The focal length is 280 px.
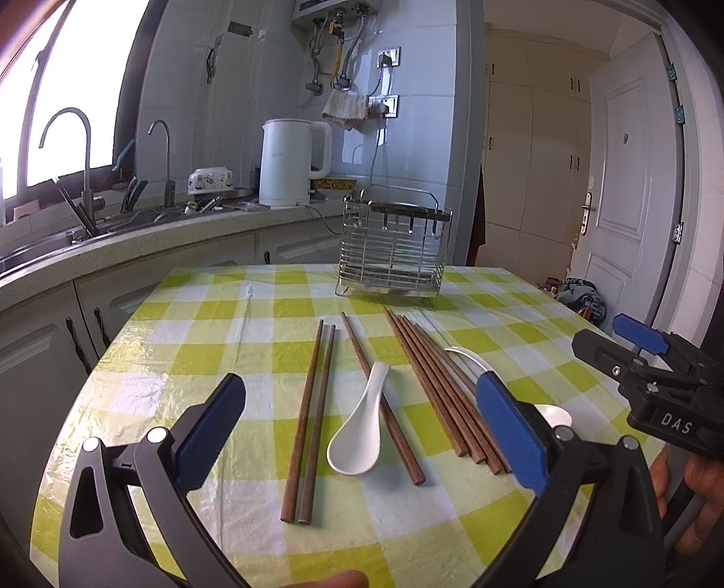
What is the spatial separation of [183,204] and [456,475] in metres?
1.018

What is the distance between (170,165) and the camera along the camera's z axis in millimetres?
771

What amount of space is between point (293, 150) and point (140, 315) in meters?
0.570

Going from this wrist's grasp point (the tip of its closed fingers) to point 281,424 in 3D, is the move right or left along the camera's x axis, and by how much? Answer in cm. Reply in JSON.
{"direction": "left", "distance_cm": 6.4}

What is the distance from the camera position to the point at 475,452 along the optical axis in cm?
18.5

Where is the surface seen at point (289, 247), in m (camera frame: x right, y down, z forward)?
(-0.203, -0.144, 0.776)

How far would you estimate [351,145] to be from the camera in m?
0.921

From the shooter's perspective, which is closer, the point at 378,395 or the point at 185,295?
the point at 378,395

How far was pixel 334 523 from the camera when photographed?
0.134m

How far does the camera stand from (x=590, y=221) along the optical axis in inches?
51.31

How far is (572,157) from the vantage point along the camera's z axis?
1687mm

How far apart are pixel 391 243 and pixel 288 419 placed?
271mm

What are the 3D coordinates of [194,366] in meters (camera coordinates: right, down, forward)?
(-0.175, 0.072, 0.251)

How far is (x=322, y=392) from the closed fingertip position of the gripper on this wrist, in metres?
0.128

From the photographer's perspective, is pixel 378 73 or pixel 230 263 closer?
pixel 230 263

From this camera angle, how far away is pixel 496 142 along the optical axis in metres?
2.037

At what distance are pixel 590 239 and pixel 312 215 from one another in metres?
1.714

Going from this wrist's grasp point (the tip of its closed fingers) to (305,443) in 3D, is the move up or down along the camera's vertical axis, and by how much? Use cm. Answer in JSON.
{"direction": "down", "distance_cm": 7.7}

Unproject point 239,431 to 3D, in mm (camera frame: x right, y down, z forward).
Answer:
(-98, 108, 191)

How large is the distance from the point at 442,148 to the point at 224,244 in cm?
69.0

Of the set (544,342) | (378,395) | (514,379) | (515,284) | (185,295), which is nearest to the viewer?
(378,395)

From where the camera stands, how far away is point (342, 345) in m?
0.319

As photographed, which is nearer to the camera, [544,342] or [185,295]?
[544,342]

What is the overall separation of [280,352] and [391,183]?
0.774m

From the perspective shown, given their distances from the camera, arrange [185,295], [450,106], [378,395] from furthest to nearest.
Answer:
[450,106] > [185,295] > [378,395]

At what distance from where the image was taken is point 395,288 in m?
0.408

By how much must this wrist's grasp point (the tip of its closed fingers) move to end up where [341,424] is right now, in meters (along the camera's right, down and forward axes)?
(-0.016, 0.070, 0.083)
